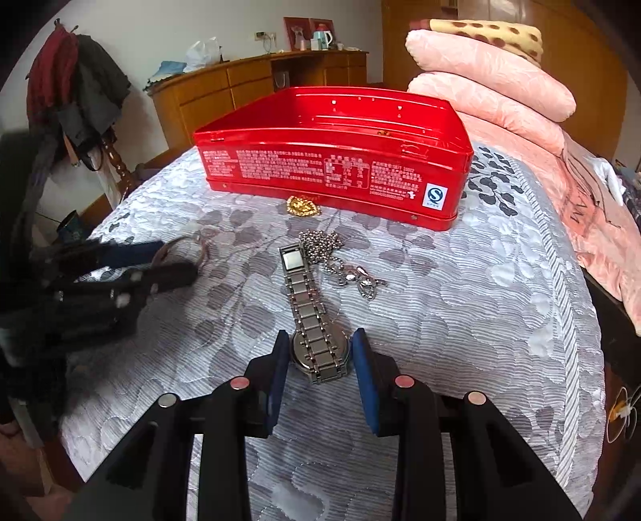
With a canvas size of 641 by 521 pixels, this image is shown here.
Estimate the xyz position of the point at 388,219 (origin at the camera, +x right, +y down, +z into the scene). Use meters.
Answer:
(0.053, -0.042, 0.185)

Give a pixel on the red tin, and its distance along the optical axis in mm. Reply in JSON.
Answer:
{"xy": [333, 168], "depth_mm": 169}

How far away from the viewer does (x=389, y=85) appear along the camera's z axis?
296.7 centimetres

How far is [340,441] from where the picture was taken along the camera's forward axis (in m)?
0.092

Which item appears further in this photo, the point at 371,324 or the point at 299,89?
the point at 299,89

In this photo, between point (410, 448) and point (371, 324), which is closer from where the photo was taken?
point (410, 448)

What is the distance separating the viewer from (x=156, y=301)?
0.147 meters

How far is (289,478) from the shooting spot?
0.081 meters

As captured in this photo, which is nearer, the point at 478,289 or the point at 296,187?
the point at 478,289

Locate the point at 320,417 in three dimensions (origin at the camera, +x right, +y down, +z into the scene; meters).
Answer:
(0.000, 0.067, 0.101)

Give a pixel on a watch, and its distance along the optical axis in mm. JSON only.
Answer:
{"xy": [313, 320], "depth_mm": 127}

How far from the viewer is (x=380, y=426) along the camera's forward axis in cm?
6.3

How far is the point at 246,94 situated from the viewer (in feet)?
4.289

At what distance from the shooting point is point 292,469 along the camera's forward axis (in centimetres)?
8.4

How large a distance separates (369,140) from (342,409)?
0.156 m

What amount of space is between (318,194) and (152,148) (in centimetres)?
192.0

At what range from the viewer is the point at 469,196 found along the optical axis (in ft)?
0.666

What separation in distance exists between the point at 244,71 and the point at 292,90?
4.773ft

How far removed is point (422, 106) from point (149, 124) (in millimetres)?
1884
